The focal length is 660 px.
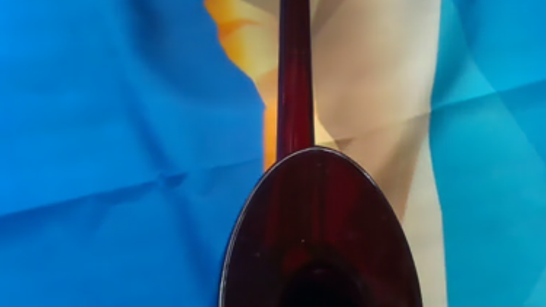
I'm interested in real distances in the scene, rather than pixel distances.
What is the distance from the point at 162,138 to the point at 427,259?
0.608ft

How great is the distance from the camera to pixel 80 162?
0.407 metres

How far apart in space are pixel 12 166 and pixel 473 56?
0.298 m

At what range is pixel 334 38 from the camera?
428mm

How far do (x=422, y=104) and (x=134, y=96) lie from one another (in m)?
0.182

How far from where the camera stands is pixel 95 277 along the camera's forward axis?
401 mm

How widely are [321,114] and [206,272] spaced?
0.123m

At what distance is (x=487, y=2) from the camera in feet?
1.442

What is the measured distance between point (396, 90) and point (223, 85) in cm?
11.1

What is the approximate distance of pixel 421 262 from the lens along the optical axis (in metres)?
0.419

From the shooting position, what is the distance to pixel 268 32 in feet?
1.396

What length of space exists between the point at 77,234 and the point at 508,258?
274mm

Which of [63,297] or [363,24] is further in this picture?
[363,24]

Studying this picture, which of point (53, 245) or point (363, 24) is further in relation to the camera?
point (363, 24)

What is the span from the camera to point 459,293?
16.50 inches

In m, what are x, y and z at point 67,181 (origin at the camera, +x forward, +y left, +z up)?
(0.406, 0.122, -0.017)

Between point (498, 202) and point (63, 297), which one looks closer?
point (63, 297)

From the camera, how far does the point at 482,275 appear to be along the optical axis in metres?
0.422

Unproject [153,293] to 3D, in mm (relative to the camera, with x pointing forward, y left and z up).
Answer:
(403, 72, -85)

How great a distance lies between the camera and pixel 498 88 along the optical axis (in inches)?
17.12

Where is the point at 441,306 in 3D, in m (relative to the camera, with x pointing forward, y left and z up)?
(0.417, -0.110, -0.099)
